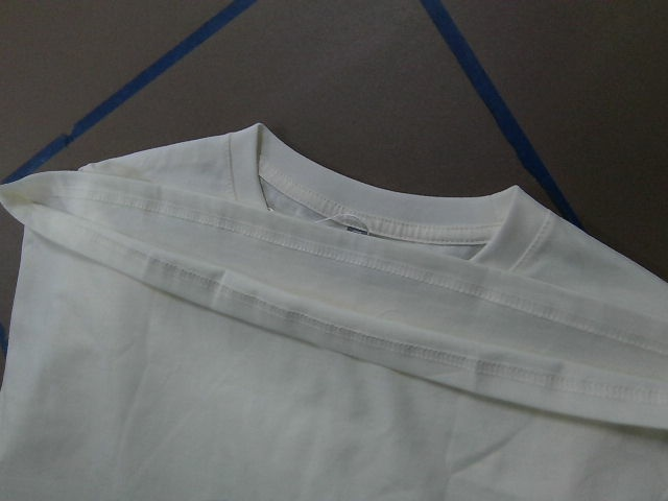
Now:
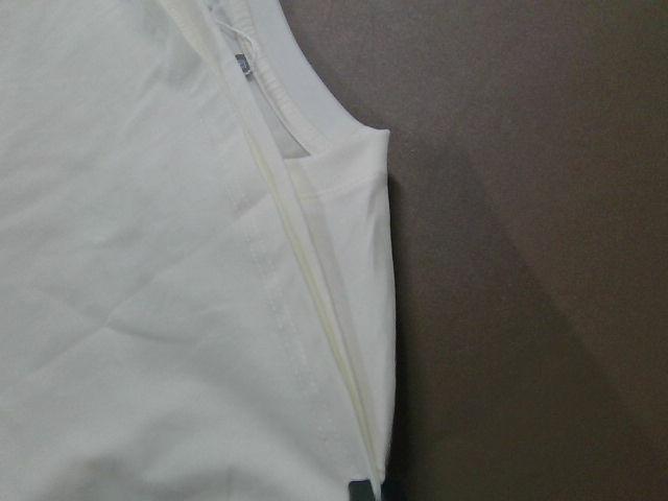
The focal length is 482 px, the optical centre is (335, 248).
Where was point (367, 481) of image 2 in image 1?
out of view
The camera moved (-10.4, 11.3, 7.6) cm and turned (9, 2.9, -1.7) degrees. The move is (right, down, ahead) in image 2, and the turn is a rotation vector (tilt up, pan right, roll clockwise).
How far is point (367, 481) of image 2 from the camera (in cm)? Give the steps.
Match in image 1: out of view, so can't triangulate
Depth ≈ 17.5 cm
